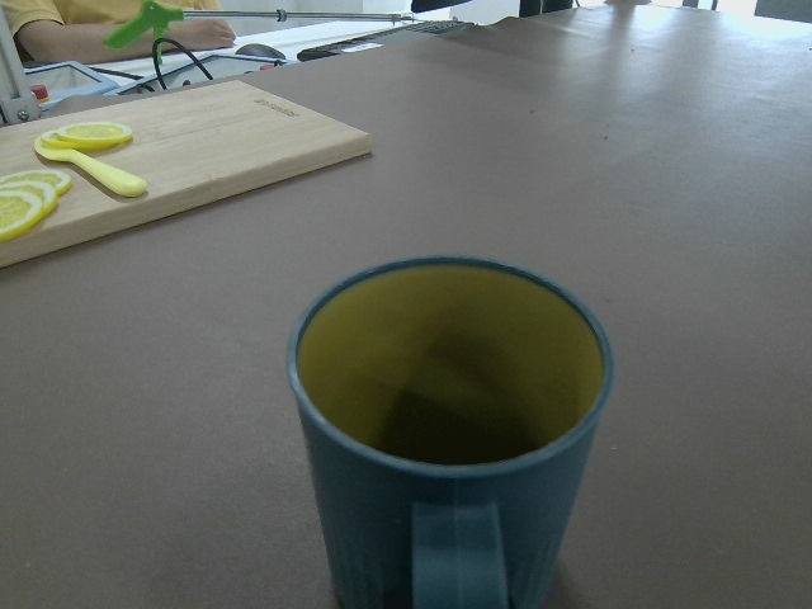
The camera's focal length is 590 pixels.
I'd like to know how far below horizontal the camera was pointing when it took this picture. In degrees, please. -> Approximately 35°.
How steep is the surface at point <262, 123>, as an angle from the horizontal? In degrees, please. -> Approximately 0°.
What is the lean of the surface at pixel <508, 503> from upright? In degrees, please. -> Approximately 2°.
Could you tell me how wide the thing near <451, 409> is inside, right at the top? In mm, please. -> Approximately 74 mm.
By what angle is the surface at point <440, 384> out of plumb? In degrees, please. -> Approximately 9°.
